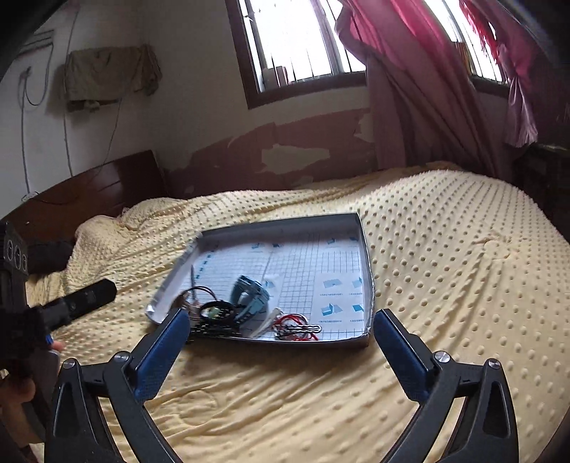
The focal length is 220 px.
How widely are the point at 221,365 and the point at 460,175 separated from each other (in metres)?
0.658

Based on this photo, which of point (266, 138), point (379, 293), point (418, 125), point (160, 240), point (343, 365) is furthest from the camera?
point (266, 138)

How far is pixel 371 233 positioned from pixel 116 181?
1490mm

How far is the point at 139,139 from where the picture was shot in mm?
1224

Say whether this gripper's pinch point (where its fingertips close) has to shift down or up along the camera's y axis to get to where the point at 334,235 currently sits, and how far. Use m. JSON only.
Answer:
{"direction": "up", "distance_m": 0.060}

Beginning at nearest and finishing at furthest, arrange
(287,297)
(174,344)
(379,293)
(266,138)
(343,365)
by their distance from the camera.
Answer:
1. (174,344)
2. (343,365)
3. (379,293)
4. (287,297)
5. (266,138)

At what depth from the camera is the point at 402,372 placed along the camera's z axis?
7.0 cm

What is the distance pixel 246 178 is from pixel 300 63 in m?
0.772

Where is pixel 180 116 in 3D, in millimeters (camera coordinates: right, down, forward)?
(-690, -892, 1176)

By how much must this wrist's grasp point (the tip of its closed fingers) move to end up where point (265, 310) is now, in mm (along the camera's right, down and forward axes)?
(-24, 53, 178)

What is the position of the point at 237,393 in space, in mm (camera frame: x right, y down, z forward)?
(-49, 161, 202)

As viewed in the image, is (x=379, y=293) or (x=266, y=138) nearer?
(x=379, y=293)

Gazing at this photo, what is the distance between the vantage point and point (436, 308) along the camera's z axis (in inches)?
8.22

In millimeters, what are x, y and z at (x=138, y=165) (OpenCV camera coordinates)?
(-1015, -586, 1233)

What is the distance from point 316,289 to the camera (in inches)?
12.28

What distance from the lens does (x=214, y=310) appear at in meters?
0.290

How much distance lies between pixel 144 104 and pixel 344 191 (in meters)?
1.643

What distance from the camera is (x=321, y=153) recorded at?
1.018 m

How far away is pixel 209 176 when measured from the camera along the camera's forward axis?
1333mm

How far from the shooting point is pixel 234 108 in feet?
3.427

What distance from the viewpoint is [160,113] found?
3.962ft

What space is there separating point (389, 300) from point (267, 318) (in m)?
0.166

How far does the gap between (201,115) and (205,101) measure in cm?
9.9

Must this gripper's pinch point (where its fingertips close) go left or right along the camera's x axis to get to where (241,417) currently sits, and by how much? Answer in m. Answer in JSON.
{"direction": "left", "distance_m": 0.043}

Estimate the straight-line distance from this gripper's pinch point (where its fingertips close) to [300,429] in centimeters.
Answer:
13.2

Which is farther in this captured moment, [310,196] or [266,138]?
[266,138]

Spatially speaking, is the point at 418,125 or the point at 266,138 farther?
the point at 266,138
